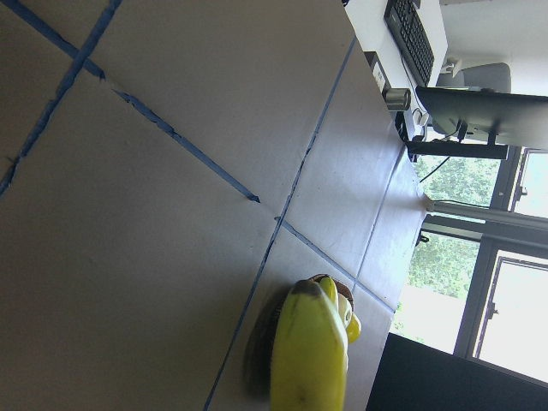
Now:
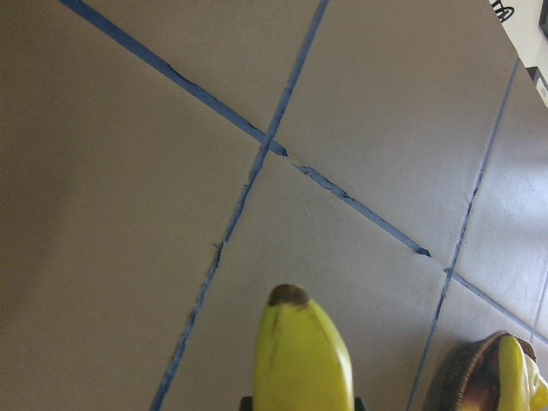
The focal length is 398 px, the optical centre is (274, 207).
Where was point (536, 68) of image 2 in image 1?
[374, 52]
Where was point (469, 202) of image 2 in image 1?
[302, 159]
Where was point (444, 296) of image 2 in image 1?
[274, 242]
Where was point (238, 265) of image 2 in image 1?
[41, 184]
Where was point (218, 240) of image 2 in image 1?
[14, 153]
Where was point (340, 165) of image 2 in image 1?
[167, 100]
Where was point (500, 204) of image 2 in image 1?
[331, 166]
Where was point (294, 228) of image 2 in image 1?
[112, 154]
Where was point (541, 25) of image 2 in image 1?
[386, 18]
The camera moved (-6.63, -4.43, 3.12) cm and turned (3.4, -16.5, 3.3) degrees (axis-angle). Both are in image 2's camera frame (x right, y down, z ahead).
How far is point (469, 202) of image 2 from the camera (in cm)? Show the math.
Match in image 1: (302, 159)
Lens distortion: small
Corrected for the turn = (302, 159) rotated by (-3.4, 16.5, -3.3) degrees = (420, 176)
Disparity in x = 420 - 469 = -49 px
Pixels from centre = 420 - 274 = 146 px
Depth = (focal length · move right - pixels from centre · move ahead) / disparity = (398 · (-6.63) - 146 · 3.12) / (-49) = (-2638.74 - 455.52) / (-49) = -3094.26 / (-49) = 63.1 cm
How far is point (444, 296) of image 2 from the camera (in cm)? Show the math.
Match in image 1: (274, 242)
Lens distortion: small
Corrected for the turn = (274, 242) rotated by (-3.4, 16.5, -3.3) degrees = (395, 265)
Disparity in x = 395 - 444 = -49 px
Pixels from centre = 395 - 274 = 121 px
Depth = (focal length · move right - pixels from centre · move ahead) / disparity = (398 · (-6.63) - 121 · 3.12) / (-49) = (-2638.74 - 377.52) / (-49) = -3016.26 / (-49) = 61.6 cm
